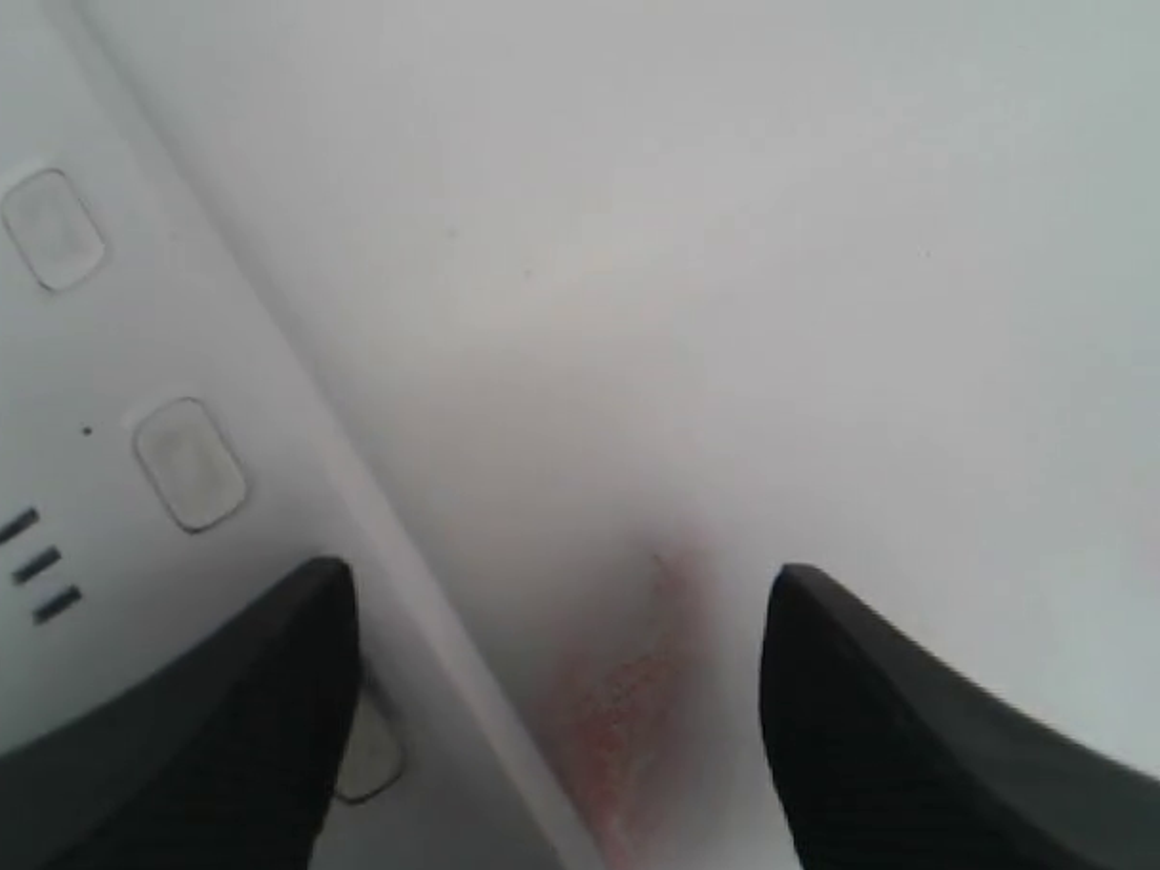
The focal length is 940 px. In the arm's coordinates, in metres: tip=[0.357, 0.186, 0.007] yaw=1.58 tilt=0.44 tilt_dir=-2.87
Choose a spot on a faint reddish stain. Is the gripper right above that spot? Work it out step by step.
Faint reddish stain: pixel (619, 708)
Where the gripper would land: (572, 652)
Gap right in the picture ~ 0.007 m
Gap up in the picture ~ -0.008 m
Picture right, in the arm's axes = (cos(yaw), sin(yaw)) = (cos(1.58), sin(1.58)) = (-0.009, 1.000)
Picture up, in the arm's axes = (-sin(yaw), cos(yaw)) = (-1.000, -0.009)
Move = gap right * picture right + gap up * picture up = 0.007 * (-0.009, 1.000) + (-0.008) * (-1.000, -0.009) = (0.008, 0.007) m
Goal = tip + move = (0.357, 0.186) + (0.008, 0.007) = (0.365, 0.193) m
Distance to move = sqrt(0.008**2 + 0.007**2) = 0.011 m
Lined up (within 0.02 m)? 0.011 < 0.02, so yes
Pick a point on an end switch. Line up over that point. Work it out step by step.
End switch: pixel (371, 750)
Where the gripper would land: (572, 652)
Gap right in the picture ~ -0.024 m
Gap up in the picture ~ -0.010 m
Picture right, in the arm's axes = (cos(yaw), sin(yaw)) = (cos(1.58), sin(1.58)) = (-0.009, 1.000)
Picture up, in the arm's axes = (-sin(yaw), cos(yaw)) = (-1.000, -0.009)
Move = gap right * picture right + gap up * picture up = -0.024 * (-0.009, 1.000) + (-0.010) * (-1.000, -0.009) = (0.010, -0.024) m
Goal = tip + move = (0.357, 0.186) + (0.010, -0.024) = (0.367, 0.162) m
Distance to move = sqrt(0.010**2 + (-0.024)**2) = 0.026 m
Lined up before moving (within 0.02 m)? 0.026 >= 0.02, so no
